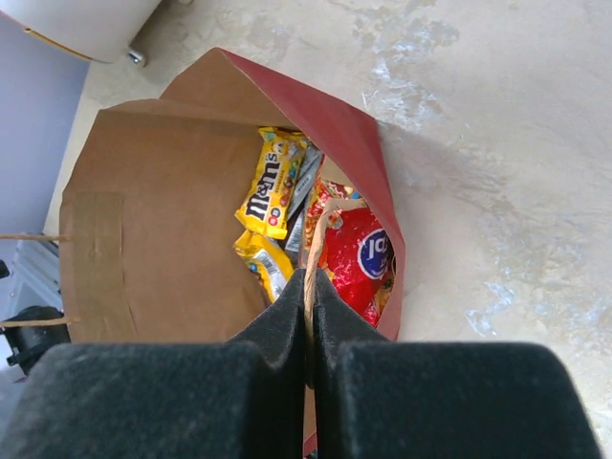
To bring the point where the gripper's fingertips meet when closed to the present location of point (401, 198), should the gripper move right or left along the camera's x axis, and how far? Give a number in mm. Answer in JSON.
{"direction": "right", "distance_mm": 103}

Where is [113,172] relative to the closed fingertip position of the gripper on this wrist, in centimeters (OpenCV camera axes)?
(-16.9, -6.9, 16.8)

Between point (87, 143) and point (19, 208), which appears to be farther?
point (19, 208)

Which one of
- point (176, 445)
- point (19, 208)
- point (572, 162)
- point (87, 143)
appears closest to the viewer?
point (176, 445)

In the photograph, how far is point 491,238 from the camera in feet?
1.287

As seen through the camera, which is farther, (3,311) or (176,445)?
(3,311)

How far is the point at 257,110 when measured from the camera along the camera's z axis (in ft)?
1.049

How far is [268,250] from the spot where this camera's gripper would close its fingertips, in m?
0.277

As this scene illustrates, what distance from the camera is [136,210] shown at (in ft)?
1.149

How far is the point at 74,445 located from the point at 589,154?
443mm

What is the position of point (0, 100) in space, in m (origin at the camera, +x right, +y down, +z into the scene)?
(-0.523, -0.224, 0.622)

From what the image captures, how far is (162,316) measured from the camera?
1.200ft

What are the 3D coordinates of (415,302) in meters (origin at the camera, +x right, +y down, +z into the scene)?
(0.117, 0.077, 0.426)

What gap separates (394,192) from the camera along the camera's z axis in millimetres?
436

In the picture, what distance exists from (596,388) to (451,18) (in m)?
0.406

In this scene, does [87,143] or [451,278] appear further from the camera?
[451,278]

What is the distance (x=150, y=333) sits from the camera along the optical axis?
353 mm

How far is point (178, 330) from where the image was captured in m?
0.374

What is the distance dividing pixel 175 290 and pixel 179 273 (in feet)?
0.059

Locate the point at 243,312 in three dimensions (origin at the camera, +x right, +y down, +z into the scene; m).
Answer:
(-0.080, 0.090, 0.436)

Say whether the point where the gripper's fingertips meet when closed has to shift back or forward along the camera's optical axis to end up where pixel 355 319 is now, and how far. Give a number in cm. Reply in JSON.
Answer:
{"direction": "back", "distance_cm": 5.8}

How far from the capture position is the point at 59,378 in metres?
0.033

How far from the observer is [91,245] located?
324 mm

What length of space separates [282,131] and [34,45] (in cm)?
52.0

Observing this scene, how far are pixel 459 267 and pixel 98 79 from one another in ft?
2.224

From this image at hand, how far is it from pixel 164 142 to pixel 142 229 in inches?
3.40

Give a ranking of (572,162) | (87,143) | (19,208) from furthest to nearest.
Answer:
1. (19,208)
2. (572,162)
3. (87,143)
